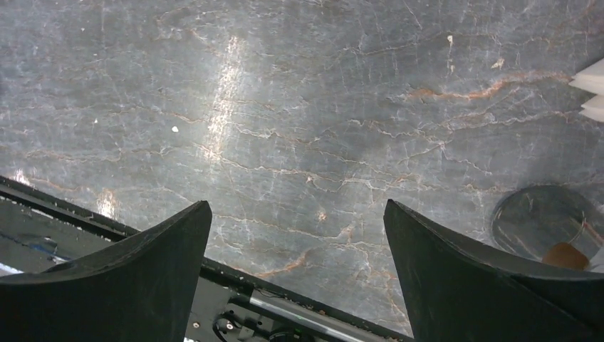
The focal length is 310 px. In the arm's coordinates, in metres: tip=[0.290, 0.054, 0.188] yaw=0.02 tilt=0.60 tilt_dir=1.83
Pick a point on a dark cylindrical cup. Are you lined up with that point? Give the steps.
Dark cylindrical cup: pixel (545, 228)
Going straight down, the gripper lands at: (325, 137)
Offset right in the picture ≈ 0.226 m
Offset up in the picture ≈ -0.089 m
Picture right, in the arm's axes = (cos(yaw), sin(yaw)) = (cos(0.02), sin(0.02)) = (1.000, 0.020)
Picture up, in the arm's axes = (-sin(yaw), cos(yaw)) = (-0.020, 1.000)
Move = offset right × picture right + offset up × picture up = 0.226 × (1.000, 0.020) + (-0.089) × (-0.020, 1.000) = (0.228, -0.084) m
Target = tip + move = (0.290, 0.054) + (0.228, -0.084) = (0.518, -0.030) m
Distance to move = √(0.228² + (-0.084)²) = 0.243 m
Lined up (within 0.02 m)? 0.243 ≥ 0.02, so no
